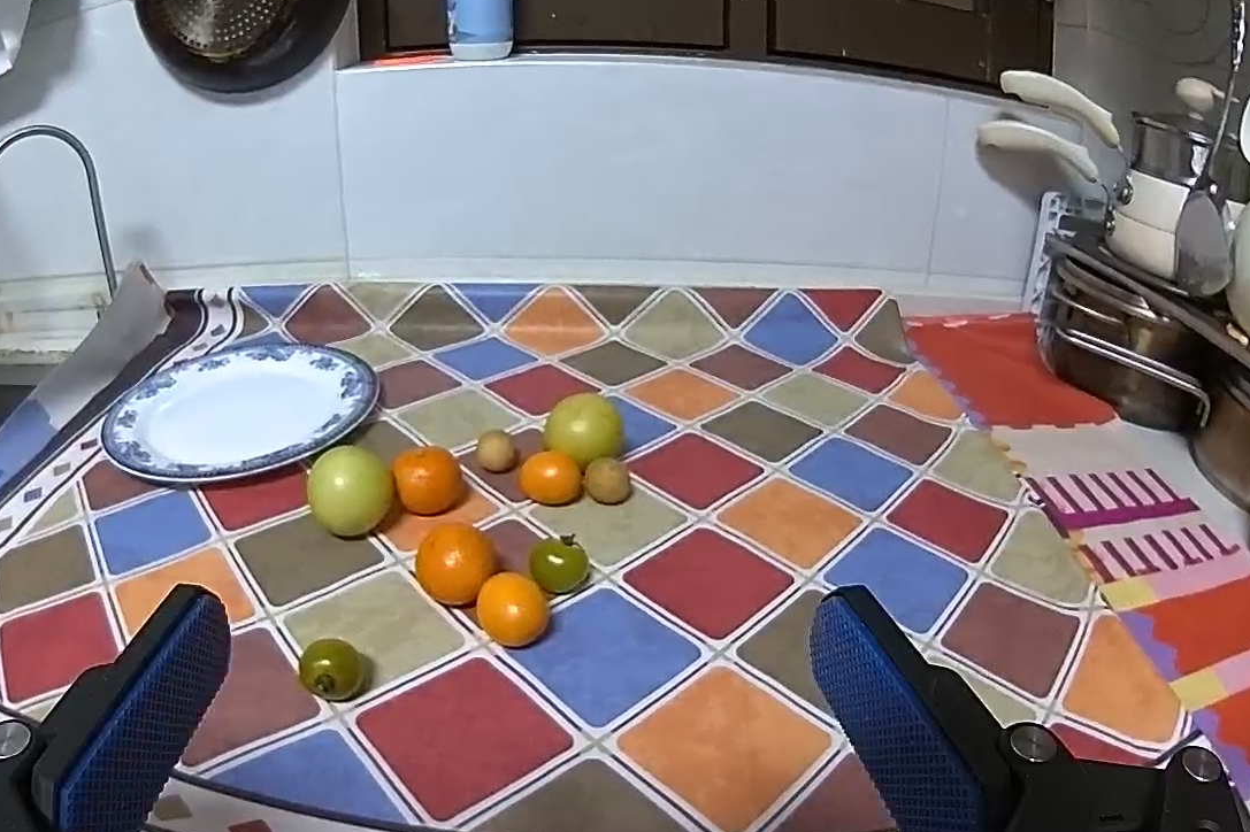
(1) From the camera's view, to reach the blue-rimmed plate at column 251, row 409, which way must the small orange at column 454, row 560 travel horizontally?
Solution: Left
(2) In the robot's view, is the small orange at column 454, row 560 narrower than 2.6 cm? (Y/N)
Solution: N
(3) What depth direction, closer to the camera or farther from it, takes the small orange at column 454, row 560 to the blue-rimmed plate at column 251, row 409?
Solution: Farther
(4) For moving the blue-rimmed plate at column 251, row 409 to the small orange at column 454, row 560, state the direction in the image: up or down.
Solution: Down
